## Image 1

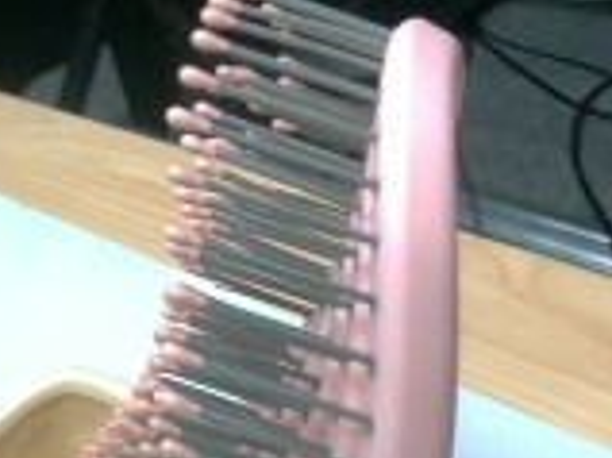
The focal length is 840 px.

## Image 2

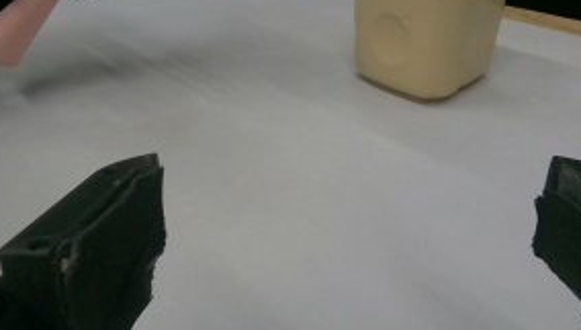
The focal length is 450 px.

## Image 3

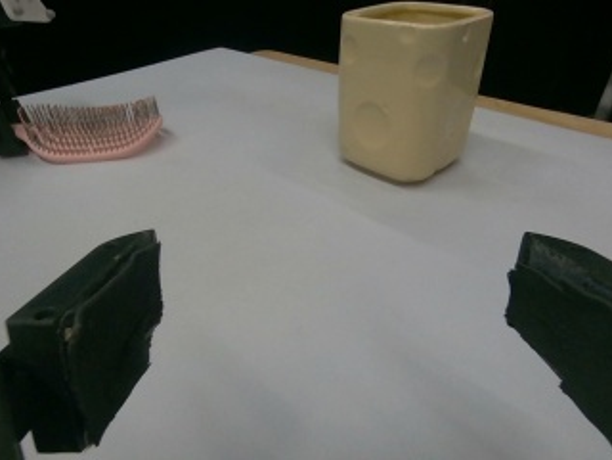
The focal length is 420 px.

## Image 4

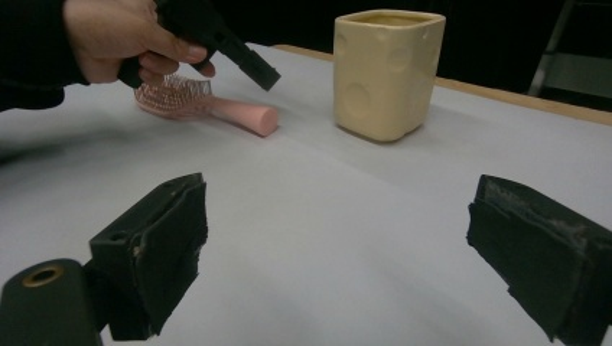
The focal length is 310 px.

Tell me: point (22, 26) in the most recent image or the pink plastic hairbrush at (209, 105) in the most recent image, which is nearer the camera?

Point (22, 26) in the most recent image is closest.

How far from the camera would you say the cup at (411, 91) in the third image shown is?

Looks like 26.3 cm.

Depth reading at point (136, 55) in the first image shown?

Maybe 150.7 cm.

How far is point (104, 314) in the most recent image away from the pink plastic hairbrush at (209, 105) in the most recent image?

It's about 32.9 cm.

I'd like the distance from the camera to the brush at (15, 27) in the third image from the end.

29.5 cm or so.

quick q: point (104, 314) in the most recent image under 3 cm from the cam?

No

